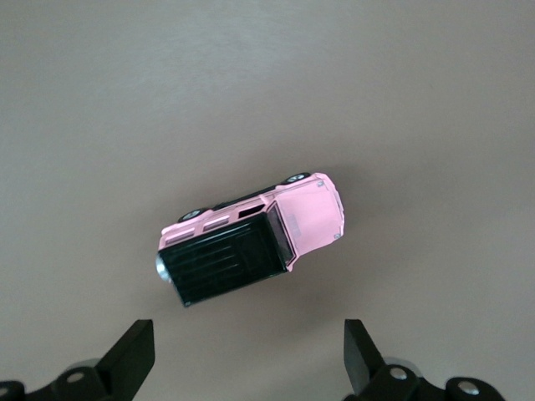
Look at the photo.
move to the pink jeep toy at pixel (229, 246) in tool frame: 0.6 inches left; 1.3 inches up; 1.3 inches forward.
